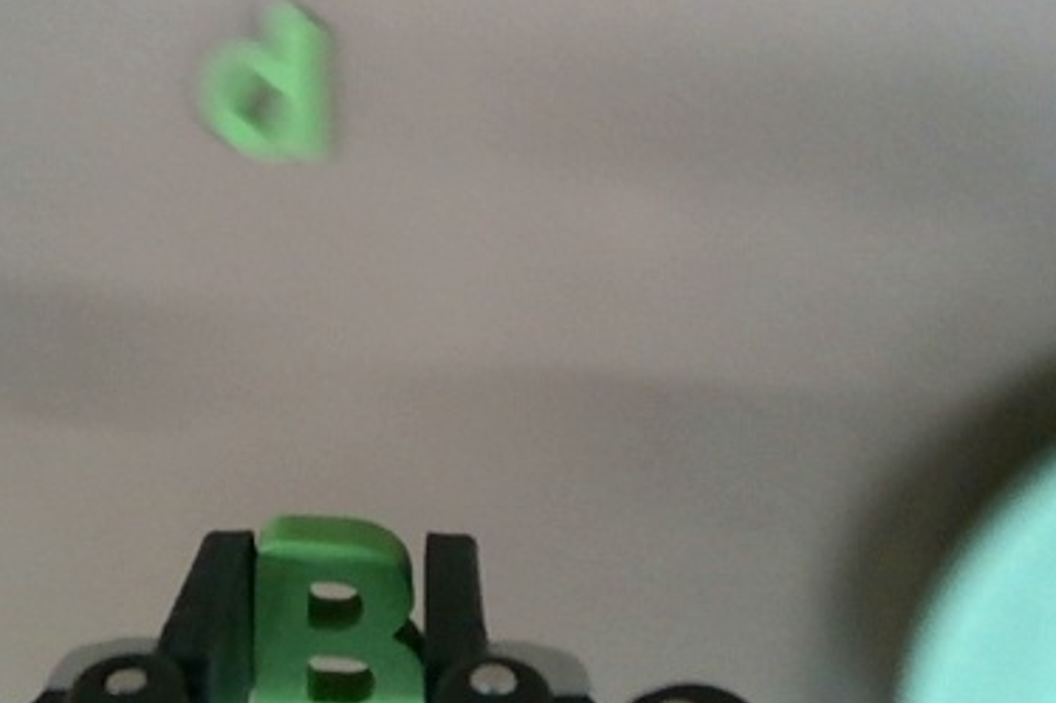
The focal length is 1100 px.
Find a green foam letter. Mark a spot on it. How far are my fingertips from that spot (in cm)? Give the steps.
Where the fingertips would meet: pixel (335, 637), depth ≈ 16.4 cm
Green foam letter: pixel (266, 91), depth ≈ 25.3 cm
Forward = object depth - fingertip depth = 25.3 - 16.4 = 8.9 cm
Right of the fingertips ≈ -2.1 cm
Down from the fingertips ≈ -9.3 cm
Distance = √(forward² + right² + down²) = √(8.9² + (-2.1)² + (-9.3)²) = 13.0 cm
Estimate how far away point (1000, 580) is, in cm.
27.8
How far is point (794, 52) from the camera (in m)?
0.25
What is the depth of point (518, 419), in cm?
27.7
